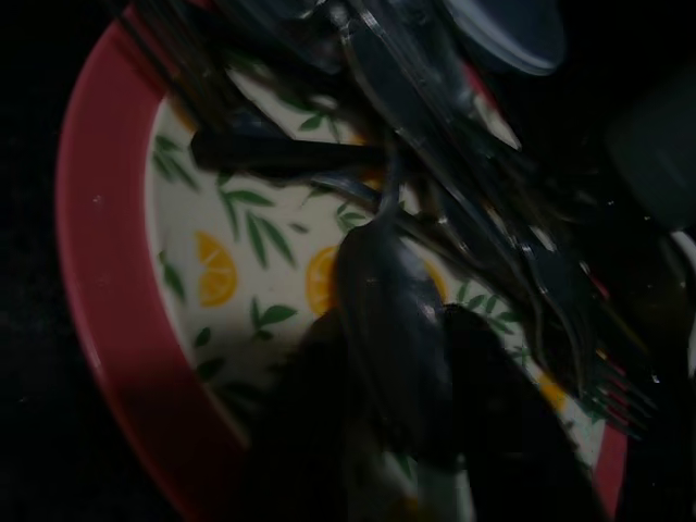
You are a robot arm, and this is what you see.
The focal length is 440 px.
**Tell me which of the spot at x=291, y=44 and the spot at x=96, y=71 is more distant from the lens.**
The spot at x=291, y=44 is the farther one.

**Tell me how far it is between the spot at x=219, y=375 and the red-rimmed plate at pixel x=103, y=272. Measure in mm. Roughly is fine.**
Straight line: 30 millimetres.

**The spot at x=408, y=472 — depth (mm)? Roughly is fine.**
Maybe 100 millimetres.

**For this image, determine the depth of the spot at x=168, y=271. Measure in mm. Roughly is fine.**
Roughly 88 millimetres.

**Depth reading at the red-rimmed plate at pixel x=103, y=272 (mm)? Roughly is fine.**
Depth: 85 millimetres.

